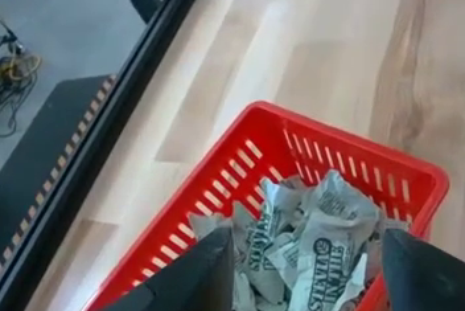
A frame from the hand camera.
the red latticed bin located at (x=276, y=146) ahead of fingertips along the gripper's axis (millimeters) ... 130
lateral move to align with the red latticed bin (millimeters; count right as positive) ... -7
